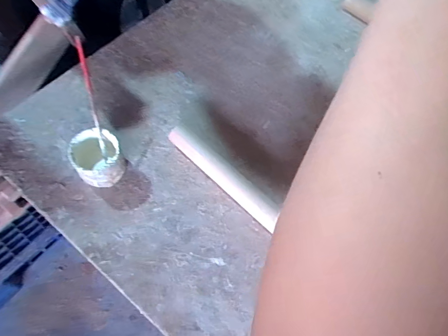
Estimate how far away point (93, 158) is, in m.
0.644
